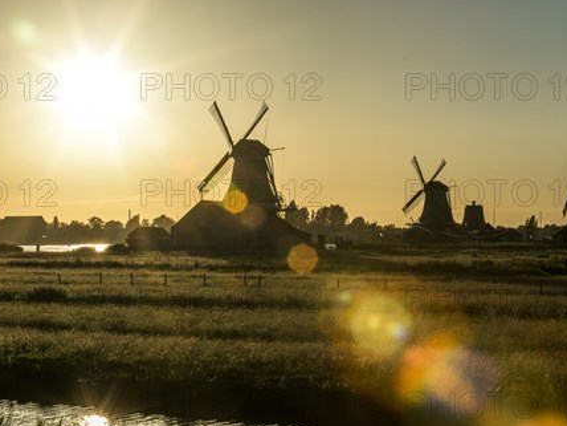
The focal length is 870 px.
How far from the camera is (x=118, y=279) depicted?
52412 millimetres

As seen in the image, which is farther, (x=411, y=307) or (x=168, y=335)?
(x=411, y=307)

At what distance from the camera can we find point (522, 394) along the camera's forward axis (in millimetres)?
21026

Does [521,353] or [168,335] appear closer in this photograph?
[521,353]

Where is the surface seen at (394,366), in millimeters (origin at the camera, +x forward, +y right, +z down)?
(23692, 3010, 4184)

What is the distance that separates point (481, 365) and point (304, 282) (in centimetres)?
2694

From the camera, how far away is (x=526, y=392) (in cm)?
2119

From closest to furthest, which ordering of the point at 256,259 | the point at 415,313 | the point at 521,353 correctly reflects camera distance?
the point at 521,353 → the point at 415,313 → the point at 256,259

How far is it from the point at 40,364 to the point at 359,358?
9.32 metres

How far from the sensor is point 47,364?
83.2ft

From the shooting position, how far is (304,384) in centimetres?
2271

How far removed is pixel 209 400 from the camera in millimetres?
22479

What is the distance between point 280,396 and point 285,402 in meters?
0.33

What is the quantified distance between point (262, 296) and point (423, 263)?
30.2 meters

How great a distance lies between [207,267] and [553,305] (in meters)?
32.1

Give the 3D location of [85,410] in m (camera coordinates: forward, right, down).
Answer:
(21.56, -4.94, 4.92)

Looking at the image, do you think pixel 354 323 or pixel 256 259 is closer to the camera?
pixel 354 323

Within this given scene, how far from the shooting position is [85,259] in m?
76.9

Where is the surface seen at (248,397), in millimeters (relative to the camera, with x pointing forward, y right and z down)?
(22449, -908, 4765)

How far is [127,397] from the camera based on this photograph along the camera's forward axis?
22898 mm

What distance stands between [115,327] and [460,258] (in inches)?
2014

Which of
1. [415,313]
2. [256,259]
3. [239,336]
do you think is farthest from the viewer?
[256,259]

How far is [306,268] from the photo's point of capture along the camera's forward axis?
64.7 meters
